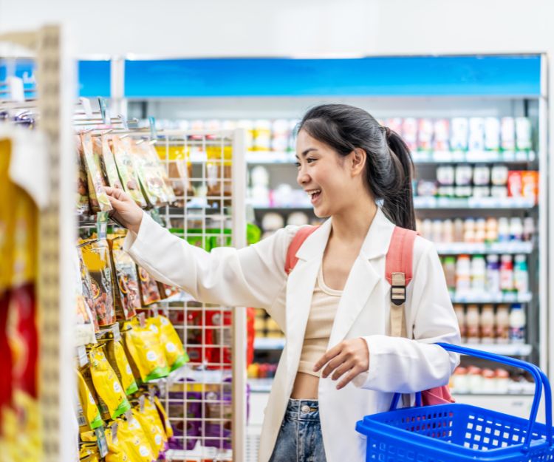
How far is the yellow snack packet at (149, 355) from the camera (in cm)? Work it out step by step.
Opposite edges: (134, 319), (156, 379)
Actual size ≈ 21.8 cm
Size in pixels = √((156 - 134)² + (379 - 319)²) = 64 px
Focal length ≈ 730 px
Depth = focal length · actual size / size in pixels = 730 · 21.8 / 64 = 248.7 cm
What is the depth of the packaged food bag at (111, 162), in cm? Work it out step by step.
Opposite edges: (100, 136), (115, 188)
Actual size ≈ 16.6 cm
Size in pixels = √((115 - 100)² + (188 - 136)²) = 54 px
Depth = focal length · actual size / size in pixels = 730 · 16.6 / 54 = 224.4 cm
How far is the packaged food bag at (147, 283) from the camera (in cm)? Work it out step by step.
Opposite edges: (139, 266), (146, 306)
Actual size ≈ 14.4 cm
Size in pixels = √((146 - 139)² + (306 - 266)²) = 41 px
Depth = focal length · actual size / size in pixels = 730 · 14.4 / 41 = 256.4 cm
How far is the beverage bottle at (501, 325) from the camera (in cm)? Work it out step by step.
Opposite edges: (502, 304), (502, 342)
Actual size ≈ 27.1 cm
Size in pixels = 342 - 304 = 38 px
Depth = focal length · actual size / size in pixels = 730 · 27.1 / 38 = 520.6 cm
